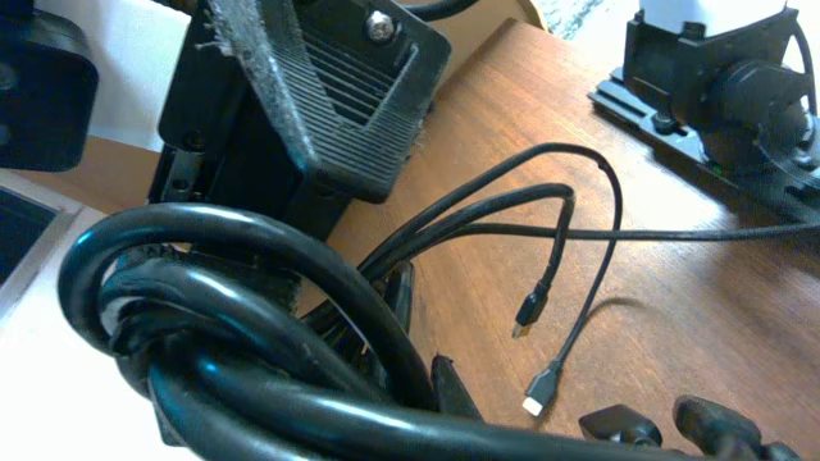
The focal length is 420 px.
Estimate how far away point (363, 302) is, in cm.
6.4
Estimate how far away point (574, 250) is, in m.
0.43
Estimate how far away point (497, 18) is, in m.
0.77
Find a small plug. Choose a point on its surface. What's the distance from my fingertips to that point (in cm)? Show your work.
Where the fingertips would meet: at (406, 378), depth ≈ 9.5 cm
Small plug: at (542, 389), depth ≈ 37.7 cm
Ahead = object depth - fingertip depth = 37.7 - 9.5 = 28.2 cm
Right of the fingertips ≈ 12.1 cm
Down from the fingertips ≈ 11.1 cm
Distance = √(ahead² + right² + down²) = √(28.2² + 12.1² + 11.1²) = 32.6 cm
